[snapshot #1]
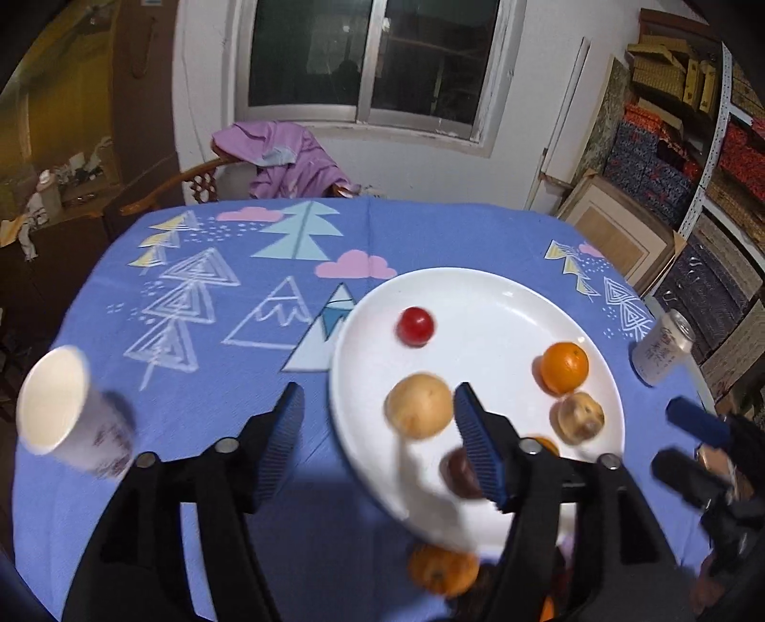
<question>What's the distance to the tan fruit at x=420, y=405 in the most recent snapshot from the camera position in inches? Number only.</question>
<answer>6.9</answer>
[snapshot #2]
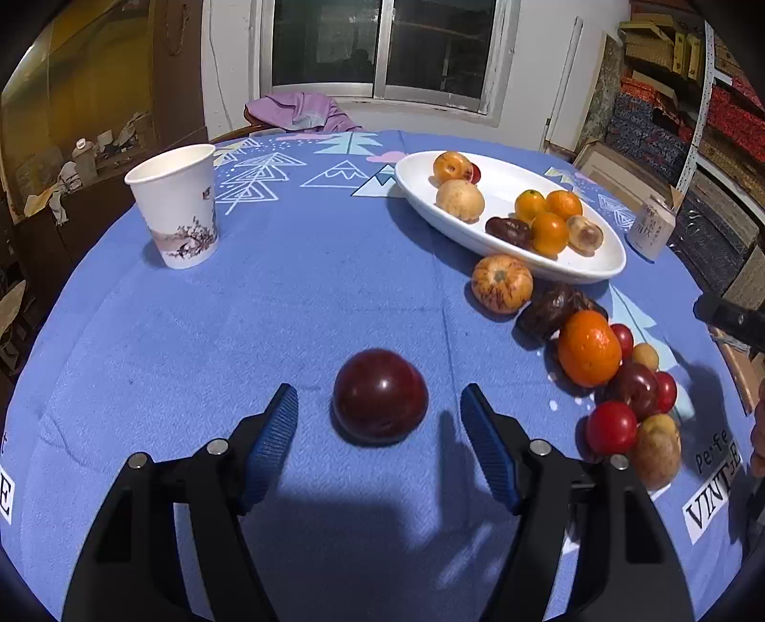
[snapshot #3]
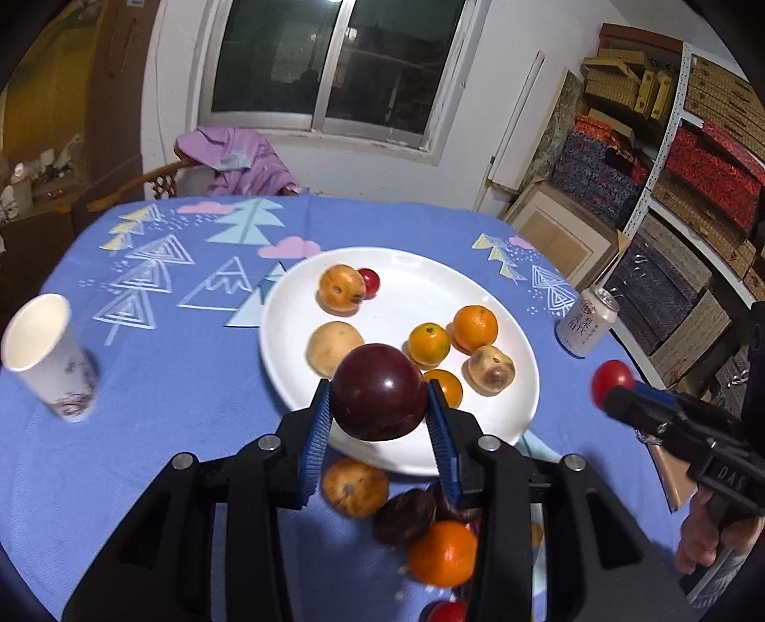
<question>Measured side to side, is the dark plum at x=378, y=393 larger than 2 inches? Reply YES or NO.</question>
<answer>NO</answer>
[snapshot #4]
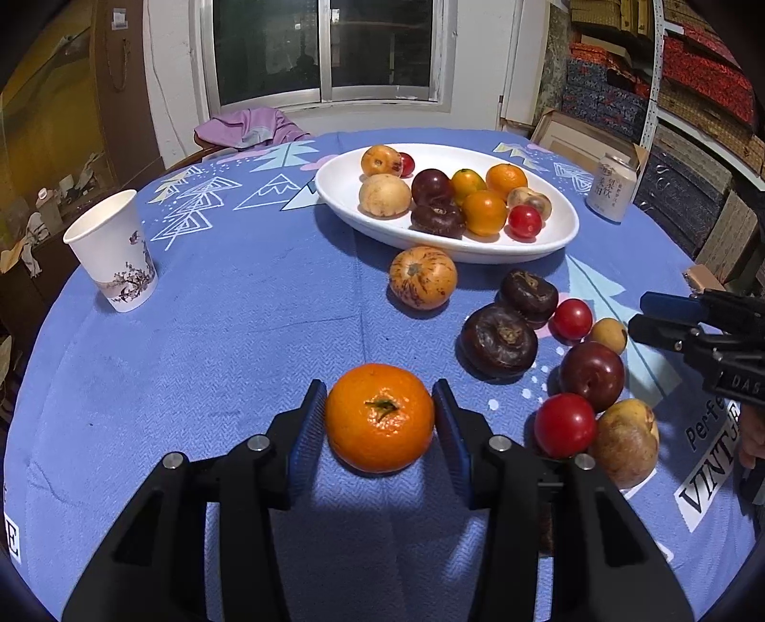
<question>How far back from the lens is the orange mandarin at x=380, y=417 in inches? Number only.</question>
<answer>3.8</answer>
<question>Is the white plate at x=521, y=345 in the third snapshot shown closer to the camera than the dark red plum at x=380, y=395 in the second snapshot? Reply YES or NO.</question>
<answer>NO</answer>
